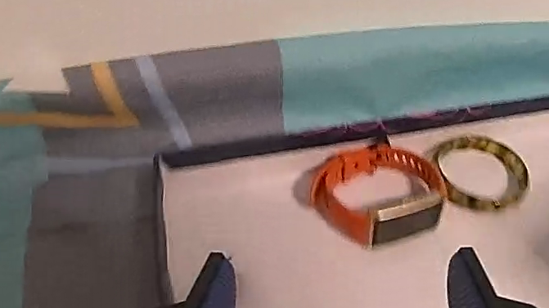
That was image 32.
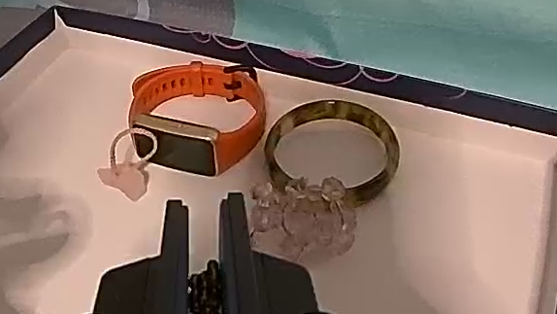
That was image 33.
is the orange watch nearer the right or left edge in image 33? Left.
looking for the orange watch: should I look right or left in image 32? Right.
